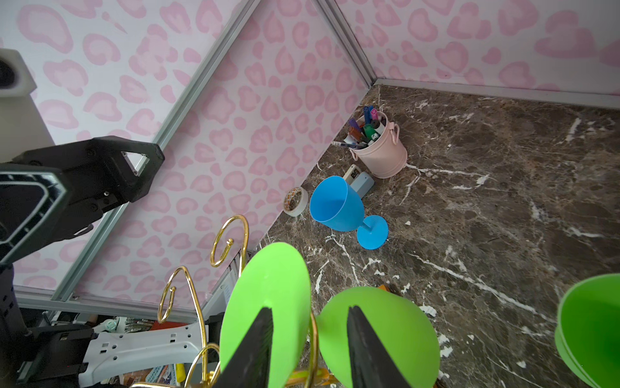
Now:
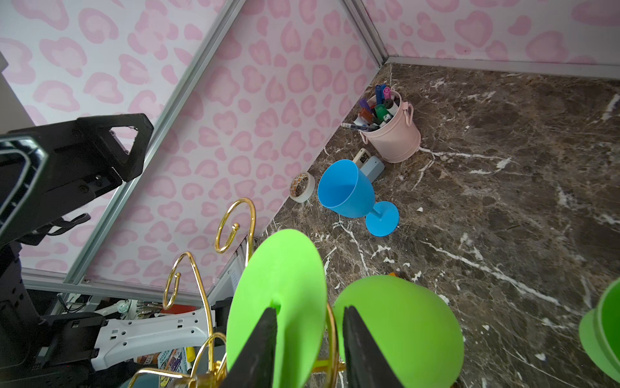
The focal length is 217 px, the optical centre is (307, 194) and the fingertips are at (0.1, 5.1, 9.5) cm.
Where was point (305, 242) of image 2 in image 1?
[295, 256]
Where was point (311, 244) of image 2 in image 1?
[300, 257]
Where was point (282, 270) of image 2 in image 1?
[273, 281]
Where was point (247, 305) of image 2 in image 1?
[240, 314]
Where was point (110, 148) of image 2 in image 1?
[120, 170]
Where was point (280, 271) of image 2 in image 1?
[271, 282]
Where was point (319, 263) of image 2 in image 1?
[305, 273]
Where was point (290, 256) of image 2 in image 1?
[280, 268]
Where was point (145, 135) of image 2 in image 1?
[155, 164]
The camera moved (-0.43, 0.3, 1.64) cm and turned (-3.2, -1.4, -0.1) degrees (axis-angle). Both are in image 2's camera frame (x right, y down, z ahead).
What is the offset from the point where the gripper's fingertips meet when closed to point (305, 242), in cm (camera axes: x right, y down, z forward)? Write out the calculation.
In image 1: (295, 256)
Lens distortion: small
Corrected for the turn = (295, 256) rotated by (3.2, 1.4, 0.1) degrees = (300, 243)
Disparity in x = 300 - 305 = -5 px, too small to triangulate
Depth by eye ≈ 10.7 cm
Right of the camera ≈ -0.1 cm
Down from the camera ≈ 2.2 cm
From the fingertips = (right, down, depth) - fingertips = (-0.1, 2.2, 10.7) - (0.1, 5.1, 9.5) = (-0.2, -2.9, 1.2) cm
Would the fingertips close on that exact spot? no
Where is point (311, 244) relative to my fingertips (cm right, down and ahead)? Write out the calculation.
In image 1: (300, 257)
Lens distortion: small
Corrected for the turn = (300, 257) rotated by (3.2, 1.4, 0.1) degrees = (305, 244)
Disparity in x = 305 - 311 = -6 px, too small to triangulate
Depth by eye ≈ 10.3 cm
Right of the camera ≈ 0.2 cm
Down from the camera ≈ 2.2 cm
From the fingertips = (right, down, depth) - fingertips = (0.2, 2.2, 10.3) - (0.1, 5.1, 9.5) = (0.1, -2.9, 0.8) cm
Would the fingertips close on that exact spot? no
